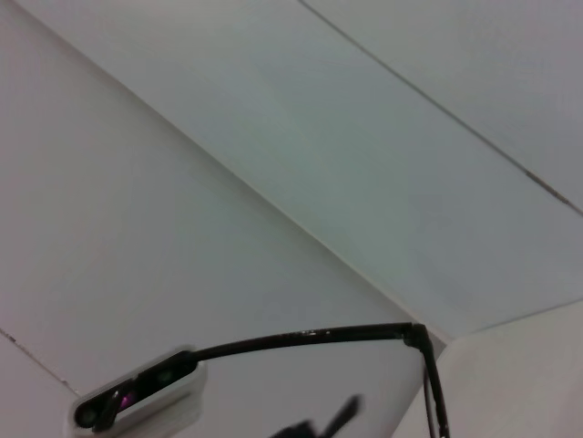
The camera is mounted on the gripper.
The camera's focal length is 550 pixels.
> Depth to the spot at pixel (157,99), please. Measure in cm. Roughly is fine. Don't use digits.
Seventy-two centimetres
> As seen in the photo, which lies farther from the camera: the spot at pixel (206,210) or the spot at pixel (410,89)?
The spot at pixel (206,210)
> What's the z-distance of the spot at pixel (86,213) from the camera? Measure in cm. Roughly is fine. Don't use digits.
Seventy-four centimetres
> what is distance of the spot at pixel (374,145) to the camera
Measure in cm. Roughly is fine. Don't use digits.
Fifty-nine centimetres
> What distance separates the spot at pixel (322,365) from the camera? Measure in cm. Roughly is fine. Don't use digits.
Seventy-nine centimetres
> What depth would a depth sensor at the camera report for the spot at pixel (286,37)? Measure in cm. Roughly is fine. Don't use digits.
Fifty-four centimetres
